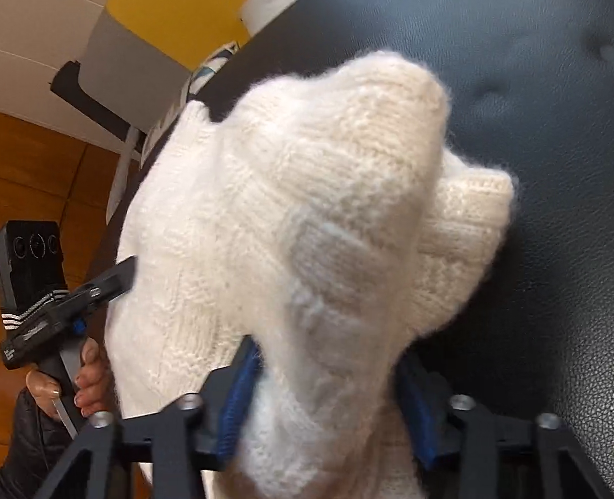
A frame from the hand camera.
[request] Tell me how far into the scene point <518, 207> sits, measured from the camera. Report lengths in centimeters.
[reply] roughly 11.0 cm
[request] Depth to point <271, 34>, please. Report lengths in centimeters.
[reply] roughly 33.7 cm
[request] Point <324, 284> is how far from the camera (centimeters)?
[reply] roughly 7.0 cm
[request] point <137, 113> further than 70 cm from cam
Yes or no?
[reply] yes
